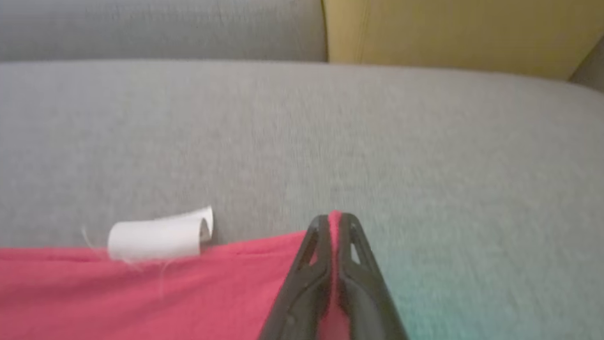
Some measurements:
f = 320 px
> Estimate the distance from the camera to the point at column 283, row 215.
A) 0.09 m
B) 0.15 m
B
> Is it the case that the small white tag near column 160, row 235 is closer to the camera than the yellow cushion near column 465, row 1?
A) No
B) Yes
B
> Range to the point at column 311, row 103?
A) 0.11 m
B) 0.40 m
C) 0.21 m
C
> How far away from the viewer does the point at column 306, row 217 sit?
A) 0.15 m
B) 0.07 m
A
> How much distance lies between the small white tag near column 160, row 235 and the point at column 288, row 307, point to point?
A) 0.27 m
B) 0.15 m
C) 0.08 m
C
